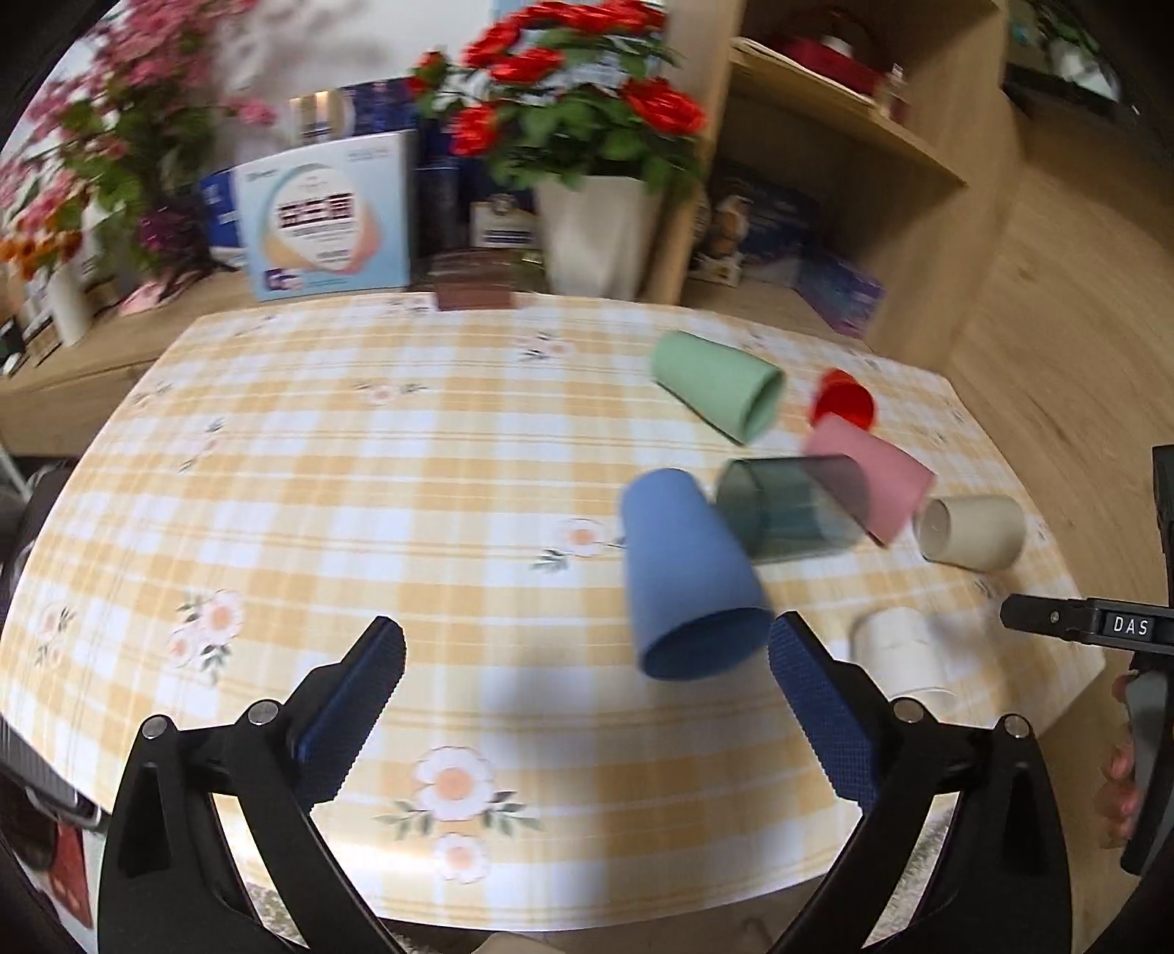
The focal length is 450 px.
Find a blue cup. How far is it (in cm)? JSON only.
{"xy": [698, 607], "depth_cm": 17.9}
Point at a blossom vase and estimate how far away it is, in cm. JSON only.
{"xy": [596, 227], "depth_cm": 46.6}
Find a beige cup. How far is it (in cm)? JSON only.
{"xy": [952, 538], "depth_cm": 26.9}
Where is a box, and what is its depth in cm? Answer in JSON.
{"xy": [845, 296], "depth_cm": 63.0}
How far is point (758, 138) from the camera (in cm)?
60.9
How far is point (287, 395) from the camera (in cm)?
33.9
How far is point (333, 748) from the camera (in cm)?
6.6
